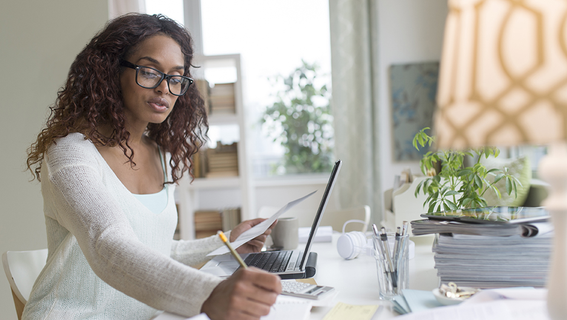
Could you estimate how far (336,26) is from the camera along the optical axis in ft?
11.3

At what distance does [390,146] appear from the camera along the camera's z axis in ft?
11.5

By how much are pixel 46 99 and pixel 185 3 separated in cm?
203

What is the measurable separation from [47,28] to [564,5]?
2409 mm

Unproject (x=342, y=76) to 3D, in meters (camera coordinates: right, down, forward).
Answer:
(0.50, -0.72, 3.44)

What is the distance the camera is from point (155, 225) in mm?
1189

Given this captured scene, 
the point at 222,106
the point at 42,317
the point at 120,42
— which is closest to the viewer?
the point at 42,317

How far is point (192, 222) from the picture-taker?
10.4 feet

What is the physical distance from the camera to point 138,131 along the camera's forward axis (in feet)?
4.35

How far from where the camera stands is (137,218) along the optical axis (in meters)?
1.12

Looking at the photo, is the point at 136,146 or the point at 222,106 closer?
the point at 136,146

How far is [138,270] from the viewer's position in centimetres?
73

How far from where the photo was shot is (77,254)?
1054 millimetres

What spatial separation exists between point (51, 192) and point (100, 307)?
327mm

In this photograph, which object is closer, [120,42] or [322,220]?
[120,42]

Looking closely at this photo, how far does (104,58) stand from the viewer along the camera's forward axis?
3.99 feet

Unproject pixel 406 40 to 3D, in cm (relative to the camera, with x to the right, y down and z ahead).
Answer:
(104, -102, 343)

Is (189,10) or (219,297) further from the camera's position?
(189,10)

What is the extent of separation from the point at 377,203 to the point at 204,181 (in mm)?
1466

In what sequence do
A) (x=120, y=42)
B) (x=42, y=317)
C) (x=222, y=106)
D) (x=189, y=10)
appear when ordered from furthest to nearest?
1. (x=189, y=10)
2. (x=222, y=106)
3. (x=120, y=42)
4. (x=42, y=317)

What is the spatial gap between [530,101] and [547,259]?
48 centimetres

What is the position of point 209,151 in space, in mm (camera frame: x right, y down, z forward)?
(-573, -69, 3135)

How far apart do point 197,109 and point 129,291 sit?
1.00 m
